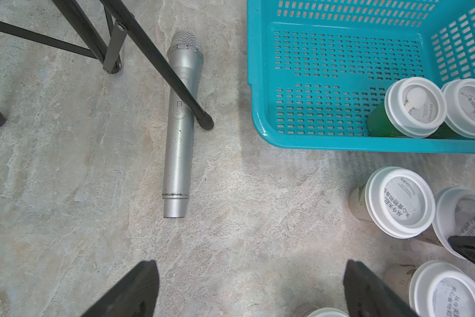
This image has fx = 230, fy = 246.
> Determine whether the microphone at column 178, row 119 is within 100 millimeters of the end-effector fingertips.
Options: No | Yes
No
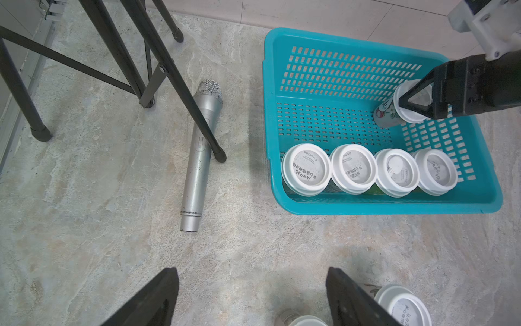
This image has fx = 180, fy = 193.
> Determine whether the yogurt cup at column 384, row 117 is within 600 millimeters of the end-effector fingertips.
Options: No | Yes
Yes
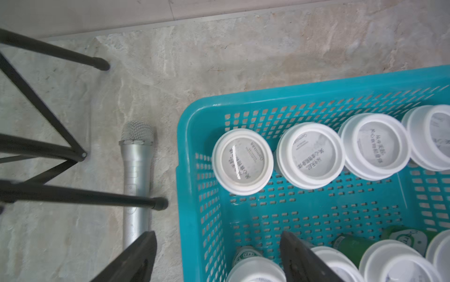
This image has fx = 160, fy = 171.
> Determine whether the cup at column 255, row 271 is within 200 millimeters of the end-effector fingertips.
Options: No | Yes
Yes
